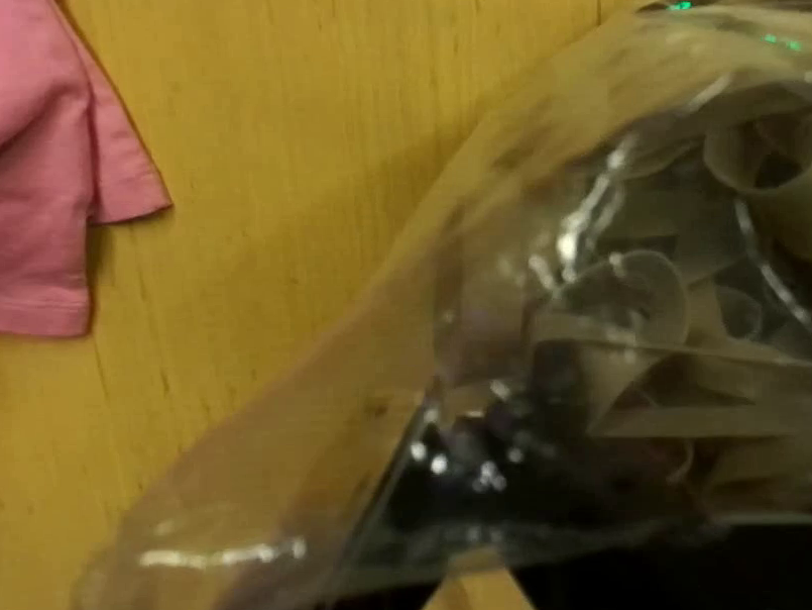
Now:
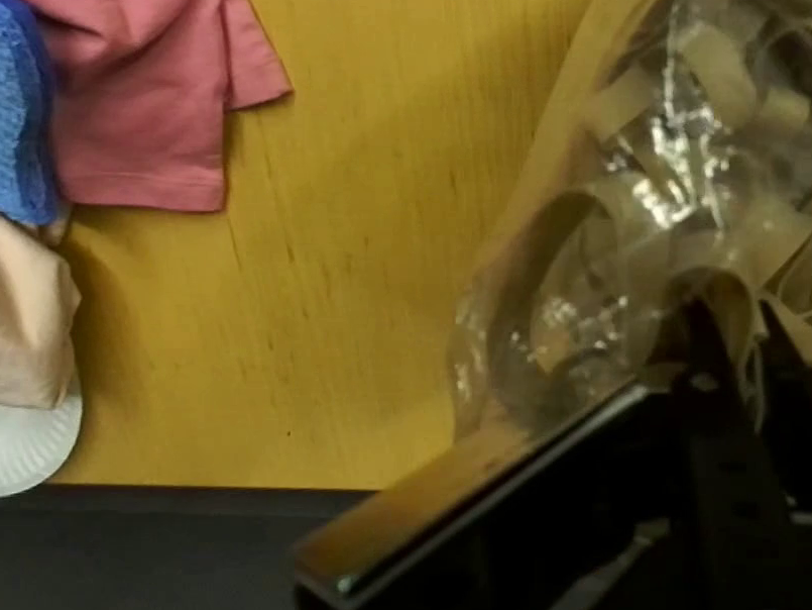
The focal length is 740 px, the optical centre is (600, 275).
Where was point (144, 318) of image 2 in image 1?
out of view
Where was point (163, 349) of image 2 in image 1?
[15, 488]
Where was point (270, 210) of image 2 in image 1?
[143, 335]
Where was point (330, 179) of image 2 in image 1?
[213, 302]
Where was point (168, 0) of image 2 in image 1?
[21, 103]
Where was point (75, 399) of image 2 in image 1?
out of view
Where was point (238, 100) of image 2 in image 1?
[106, 214]
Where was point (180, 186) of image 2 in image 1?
[33, 308]
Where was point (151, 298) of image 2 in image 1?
[2, 429]
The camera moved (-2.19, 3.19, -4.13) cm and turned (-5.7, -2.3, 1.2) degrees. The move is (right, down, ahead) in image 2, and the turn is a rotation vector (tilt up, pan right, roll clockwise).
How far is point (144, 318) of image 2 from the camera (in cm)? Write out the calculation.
In image 1: out of view, so can't triangulate
Depth ≈ 43.1 cm
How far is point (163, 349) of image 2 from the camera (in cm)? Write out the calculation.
In image 1: (15, 488)
Lens distortion: small
Without the rotation = (15, 488) rotated by (5.7, 2.3, -1.2) degrees = (78, 416)
Shift in x = 78 − 163 = -85 px
Pixels from centre = 78 − 600 = -522 px
Depth = (focal length × move right − pixels from centre × move ahead) ÷ shift = (740 × (-2.19) − (-522) × (-4.13)) ÷ (-85) = (-1620.6 − 2155.86) ÷ (-85) = -3776.46 ÷ (-85) = 44.4 cm
